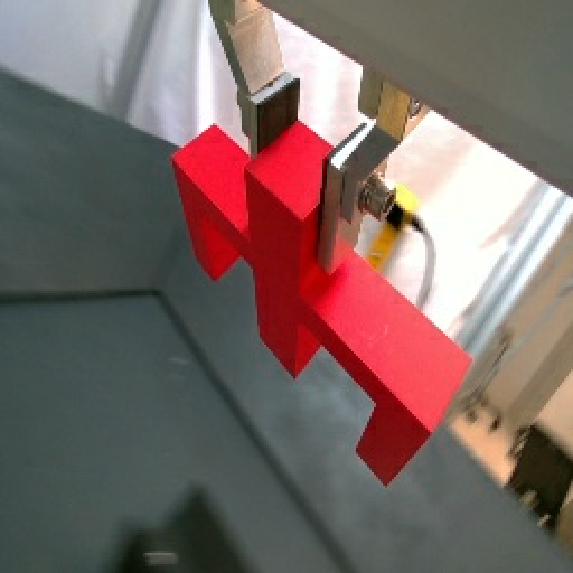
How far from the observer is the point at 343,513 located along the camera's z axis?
44.4 cm

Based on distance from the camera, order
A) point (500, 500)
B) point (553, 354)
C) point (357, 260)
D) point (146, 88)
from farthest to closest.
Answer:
point (553, 354), point (146, 88), point (500, 500), point (357, 260)

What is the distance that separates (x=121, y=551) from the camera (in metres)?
0.296

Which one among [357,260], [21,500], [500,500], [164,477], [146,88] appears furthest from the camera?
[146,88]

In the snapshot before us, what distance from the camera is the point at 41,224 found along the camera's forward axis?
1.439 feet

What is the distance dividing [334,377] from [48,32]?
81.1 cm

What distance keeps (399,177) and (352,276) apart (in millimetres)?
523

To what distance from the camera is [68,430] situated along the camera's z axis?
0.344 metres

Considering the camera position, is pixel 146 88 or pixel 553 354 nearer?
pixel 146 88

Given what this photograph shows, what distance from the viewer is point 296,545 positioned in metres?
0.408

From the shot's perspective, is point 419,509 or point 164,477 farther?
point 419,509

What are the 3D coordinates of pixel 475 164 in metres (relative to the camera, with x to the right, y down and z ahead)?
(0.324, -0.154, 0.574)

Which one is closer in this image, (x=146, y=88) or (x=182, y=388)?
(x=182, y=388)

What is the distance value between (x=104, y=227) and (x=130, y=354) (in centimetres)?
15.3

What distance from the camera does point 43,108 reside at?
441mm

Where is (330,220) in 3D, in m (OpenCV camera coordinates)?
(0.017, -0.018, 0.121)

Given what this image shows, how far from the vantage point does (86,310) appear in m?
0.473

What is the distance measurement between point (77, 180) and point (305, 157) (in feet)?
1.494

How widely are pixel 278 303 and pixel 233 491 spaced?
0.308 m

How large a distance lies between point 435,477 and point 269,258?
0.420 metres

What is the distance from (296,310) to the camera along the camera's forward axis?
15.2cm

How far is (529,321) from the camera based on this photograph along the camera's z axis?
1.971 metres

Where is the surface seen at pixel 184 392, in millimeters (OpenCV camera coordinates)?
(-129, 106, 475)
